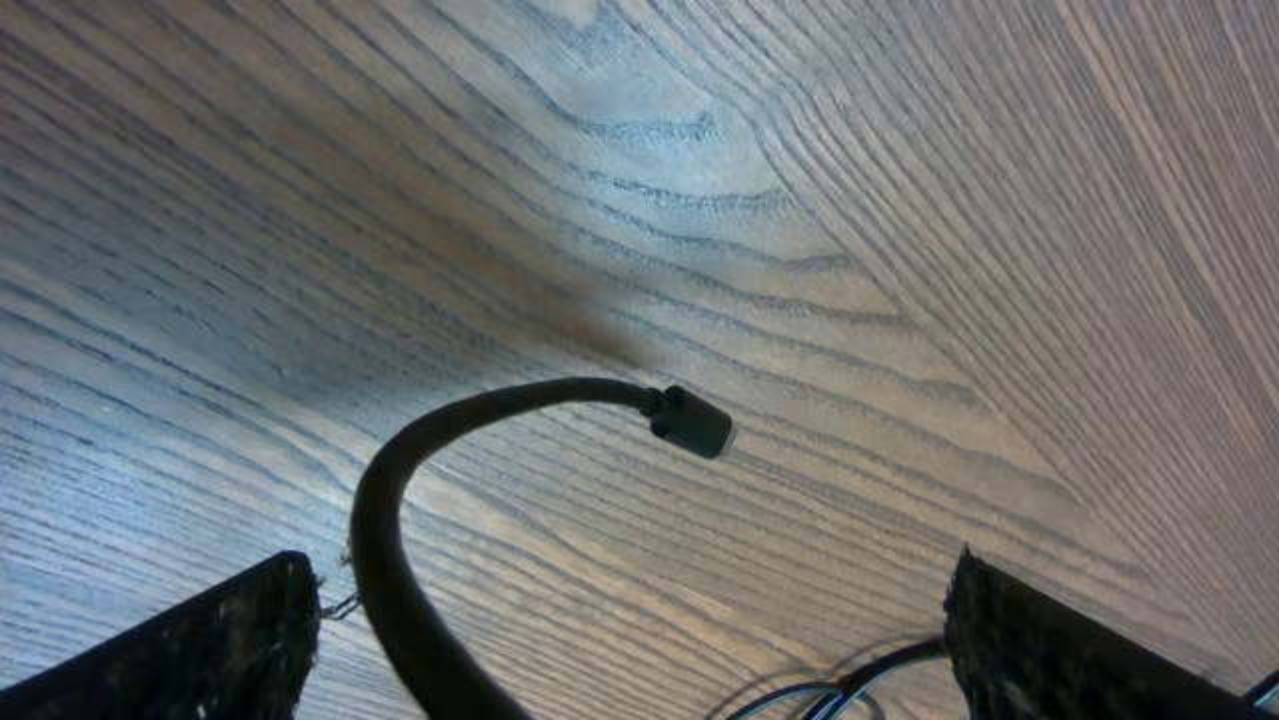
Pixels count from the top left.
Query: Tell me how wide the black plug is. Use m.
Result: 0.017 metres
